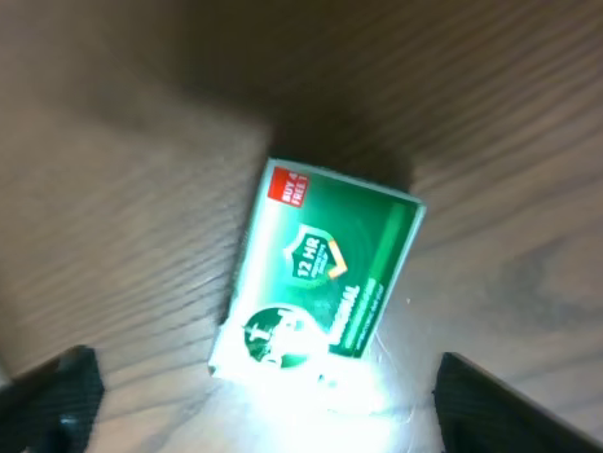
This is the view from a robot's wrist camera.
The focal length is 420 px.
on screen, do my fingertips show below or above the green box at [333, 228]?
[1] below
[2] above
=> 1
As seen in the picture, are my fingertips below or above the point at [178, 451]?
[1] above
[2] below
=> 1
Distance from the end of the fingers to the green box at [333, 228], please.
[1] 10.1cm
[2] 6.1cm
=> 2
